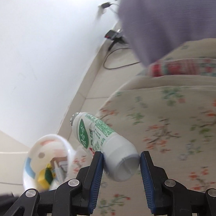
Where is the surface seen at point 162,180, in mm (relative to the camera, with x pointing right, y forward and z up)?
(34, 65, -46)

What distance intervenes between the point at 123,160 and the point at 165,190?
4.3 cm

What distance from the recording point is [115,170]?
97 mm

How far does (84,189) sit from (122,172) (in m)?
0.045

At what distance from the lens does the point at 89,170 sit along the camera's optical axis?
82mm

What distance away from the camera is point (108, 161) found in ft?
0.332

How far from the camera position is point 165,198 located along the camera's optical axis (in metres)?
0.054

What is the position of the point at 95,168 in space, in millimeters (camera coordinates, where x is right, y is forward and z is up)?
(-10, 85, -44)

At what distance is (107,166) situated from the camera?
0.101 m

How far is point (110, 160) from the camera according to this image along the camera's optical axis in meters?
0.100

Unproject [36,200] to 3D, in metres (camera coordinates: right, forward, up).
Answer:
(-0.045, 0.051, -0.053)

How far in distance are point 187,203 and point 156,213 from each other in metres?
0.020

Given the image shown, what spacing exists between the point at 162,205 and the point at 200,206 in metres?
0.025

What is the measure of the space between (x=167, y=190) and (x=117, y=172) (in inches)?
1.92

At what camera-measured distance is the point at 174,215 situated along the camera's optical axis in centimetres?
3.7

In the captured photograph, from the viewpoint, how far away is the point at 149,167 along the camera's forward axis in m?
0.081

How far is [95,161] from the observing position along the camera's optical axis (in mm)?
93
